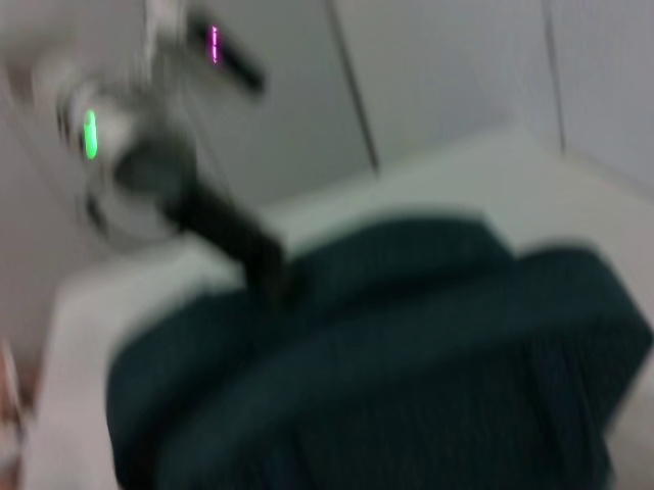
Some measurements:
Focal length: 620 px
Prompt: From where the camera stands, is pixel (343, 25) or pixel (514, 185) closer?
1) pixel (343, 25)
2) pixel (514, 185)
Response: 2

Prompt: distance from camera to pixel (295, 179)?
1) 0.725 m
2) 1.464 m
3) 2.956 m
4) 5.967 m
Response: 2

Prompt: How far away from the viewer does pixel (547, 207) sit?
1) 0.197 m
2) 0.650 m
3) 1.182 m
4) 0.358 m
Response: 2

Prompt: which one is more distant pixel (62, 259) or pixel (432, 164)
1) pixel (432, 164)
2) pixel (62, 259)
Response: 2

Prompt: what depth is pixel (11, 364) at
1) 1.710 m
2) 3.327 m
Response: 1

